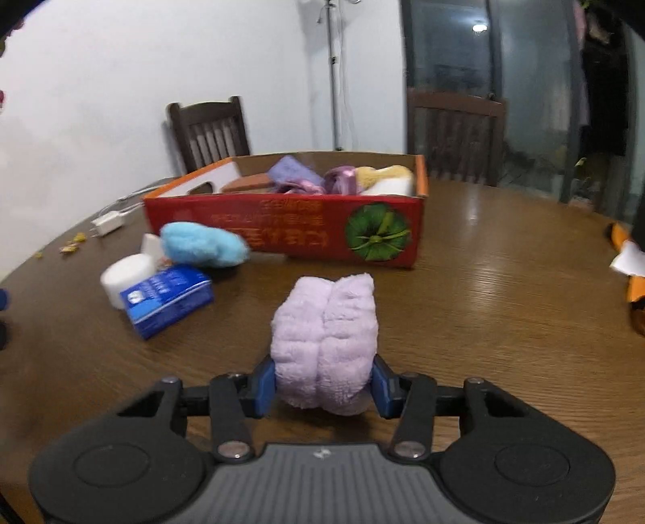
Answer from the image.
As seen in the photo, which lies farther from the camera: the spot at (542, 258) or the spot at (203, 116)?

the spot at (203, 116)

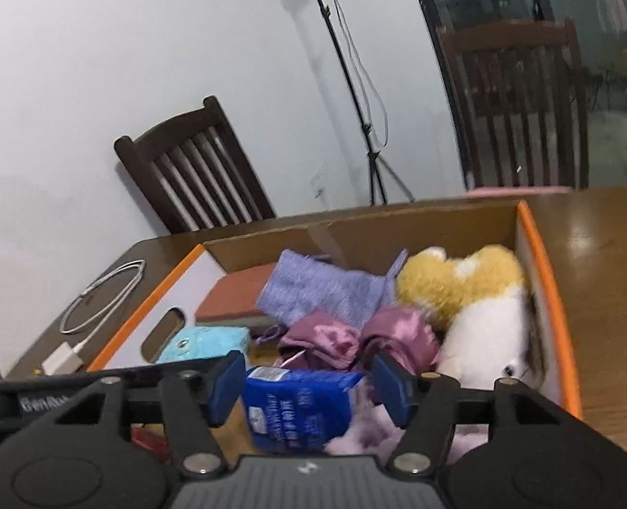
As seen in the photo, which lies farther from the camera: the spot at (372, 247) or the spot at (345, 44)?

the spot at (345, 44)

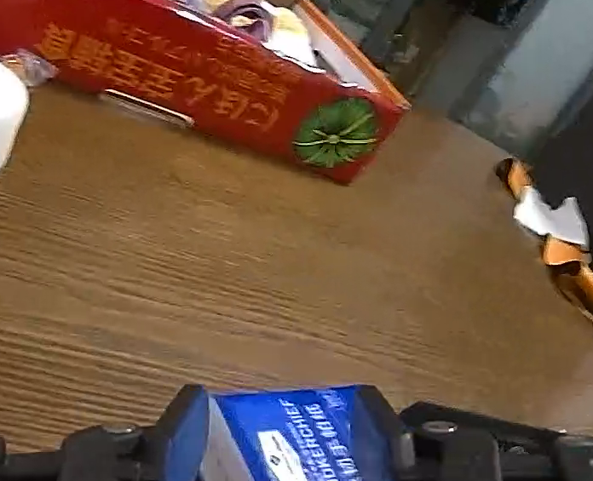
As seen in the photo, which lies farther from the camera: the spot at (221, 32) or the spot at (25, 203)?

the spot at (221, 32)

